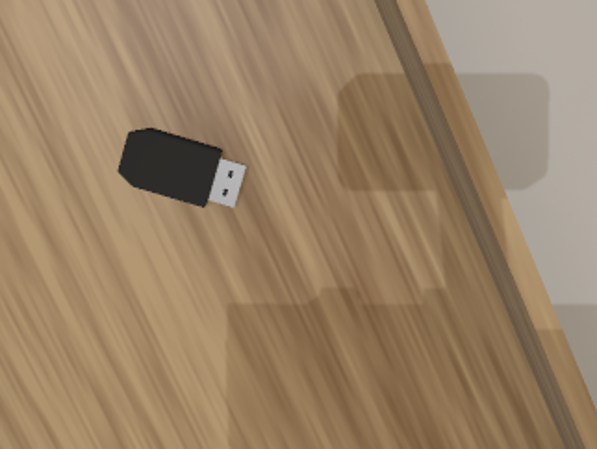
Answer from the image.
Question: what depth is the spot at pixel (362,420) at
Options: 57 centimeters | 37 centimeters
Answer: 37 centimeters

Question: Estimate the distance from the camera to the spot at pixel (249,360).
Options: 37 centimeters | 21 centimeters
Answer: 37 centimeters

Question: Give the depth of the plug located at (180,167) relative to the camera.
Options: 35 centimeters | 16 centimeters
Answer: 35 centimeters

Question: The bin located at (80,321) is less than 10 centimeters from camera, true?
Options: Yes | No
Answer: No

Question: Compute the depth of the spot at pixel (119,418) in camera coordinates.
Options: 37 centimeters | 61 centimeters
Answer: 37 centimeters

